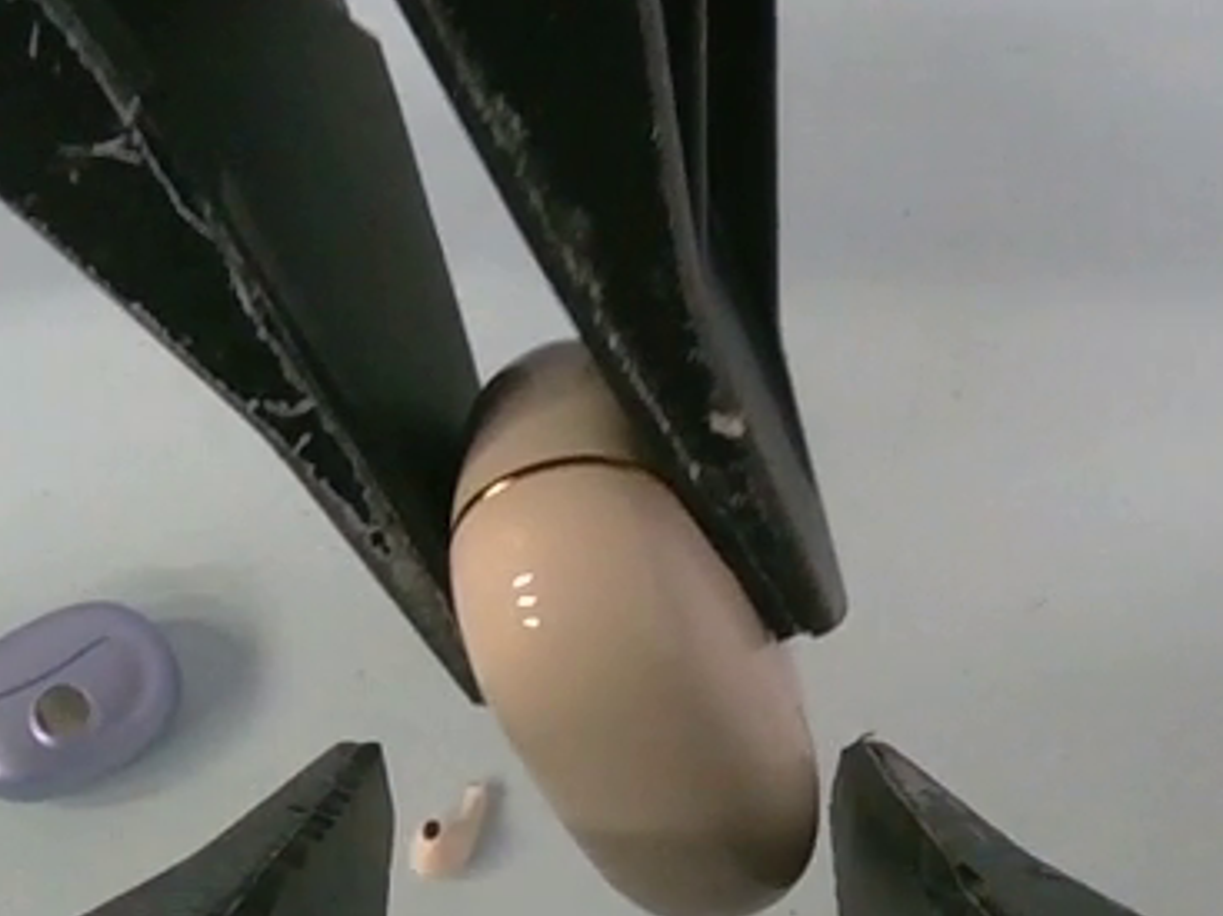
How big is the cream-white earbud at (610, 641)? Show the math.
Actual size ≈ 4.9 cm
Edge pixels: (474, 438), (780, 895)
Apparent size = √((780 − 474)² + (895 − 438)²) = 550 px
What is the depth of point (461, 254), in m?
0.48
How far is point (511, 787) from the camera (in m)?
0.41
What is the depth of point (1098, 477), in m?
0.47
